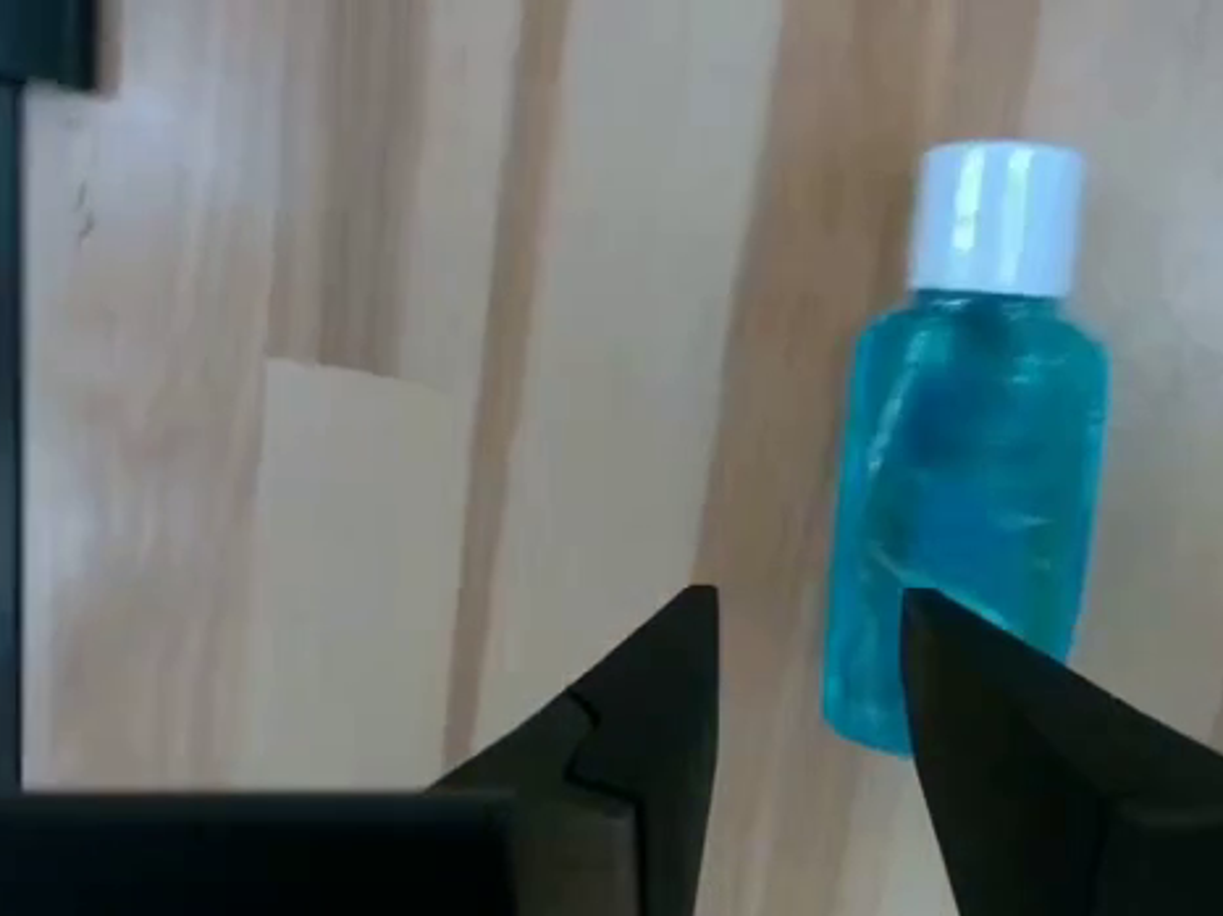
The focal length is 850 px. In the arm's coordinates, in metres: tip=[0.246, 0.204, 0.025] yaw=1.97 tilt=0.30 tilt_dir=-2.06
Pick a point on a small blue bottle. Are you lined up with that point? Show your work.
Small blue bottle: at (972, 478)
Spot straight below the gripper: (826, 573)
Offset right in the picture ≈ 0.020 m
Offset up in the picture ≈ 0.017 m
Picture right, in the arm's axes = (cos(yaw), sin(yaw)) = (cos(1.97), sin(1.97)) = (-0.389, 0.921)
Picture up, in the arm's axes = (-sin(yaw), cos(yaw)) = (-0.921, -0.389)
Move = offset right × picture right + offset up × picture up = 0.020 × (-0.389, 0.921) + 0.017 × (-0.921, -0.389) = (-0.023, 0.012) m
New position = tip + move = (0.246, 0.204) + (-0.023, 0.012) = (0.223, 0.216) m
Distance to move = √((-0.023)² + 0.012²) = 0.026 m
Lined up (within 0.02 m)? 0.026 ≥ 0.02, so no
